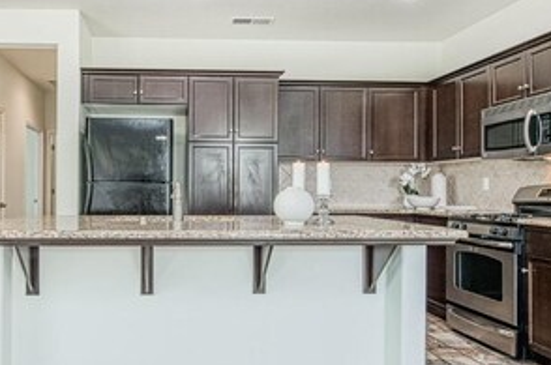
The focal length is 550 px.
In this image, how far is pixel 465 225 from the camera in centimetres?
428

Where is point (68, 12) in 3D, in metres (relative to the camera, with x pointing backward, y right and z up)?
(-4.49, -1.77, 1.45)

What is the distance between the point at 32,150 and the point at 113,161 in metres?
3.48

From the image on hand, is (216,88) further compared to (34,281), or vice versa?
(216,88)

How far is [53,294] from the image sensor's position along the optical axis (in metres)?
2.59

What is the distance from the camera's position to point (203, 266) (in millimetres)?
2730

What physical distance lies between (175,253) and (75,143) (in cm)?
226

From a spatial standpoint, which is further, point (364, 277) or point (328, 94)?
point (328, 94)

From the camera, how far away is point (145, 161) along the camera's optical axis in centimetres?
452

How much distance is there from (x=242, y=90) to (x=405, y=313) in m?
2.82

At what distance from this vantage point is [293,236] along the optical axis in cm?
231

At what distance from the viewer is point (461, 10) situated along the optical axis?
489 cm

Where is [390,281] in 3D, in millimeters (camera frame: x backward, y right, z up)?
(-2835, 552, -492)

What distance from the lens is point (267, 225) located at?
2.74m

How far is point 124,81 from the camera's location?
15.5 ft

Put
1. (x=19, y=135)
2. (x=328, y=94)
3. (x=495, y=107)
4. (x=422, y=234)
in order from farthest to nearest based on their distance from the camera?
(x=19, y=135) > (x=328, y=94) > (x=495, y=107) > (x=422, y=234)

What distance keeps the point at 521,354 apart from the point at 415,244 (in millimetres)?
1691

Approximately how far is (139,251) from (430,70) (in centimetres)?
431

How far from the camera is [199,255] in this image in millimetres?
2718

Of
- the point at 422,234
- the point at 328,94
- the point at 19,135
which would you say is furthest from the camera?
the point at 19,135

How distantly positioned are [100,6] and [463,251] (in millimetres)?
3438

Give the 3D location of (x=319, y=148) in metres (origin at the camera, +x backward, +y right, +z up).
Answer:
(-5.44, 0.39, 0.33)
